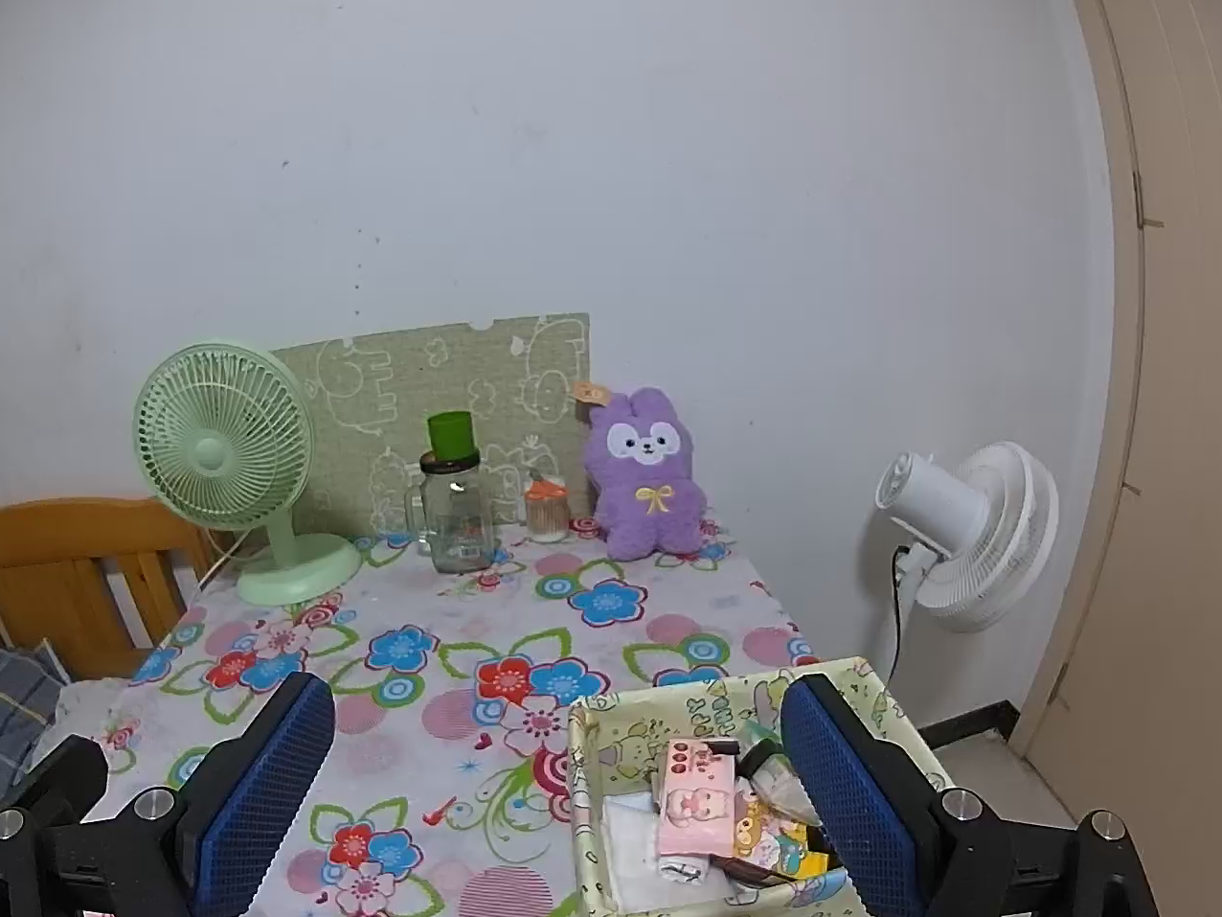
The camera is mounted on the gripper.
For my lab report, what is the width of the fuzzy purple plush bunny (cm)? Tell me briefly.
About 12 cm, judging by the image.

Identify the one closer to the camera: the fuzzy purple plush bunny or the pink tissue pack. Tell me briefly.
It looks like the pink tissue pack is nearer.

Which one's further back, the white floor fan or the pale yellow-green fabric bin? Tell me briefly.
The more distant is the white floor fan.

